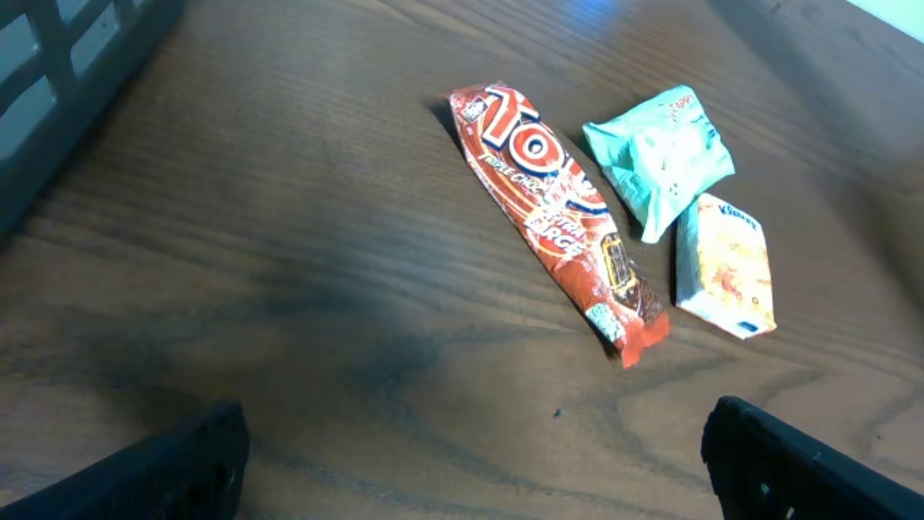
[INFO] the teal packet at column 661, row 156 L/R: Right.
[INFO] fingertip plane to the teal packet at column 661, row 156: 208 millimetres.
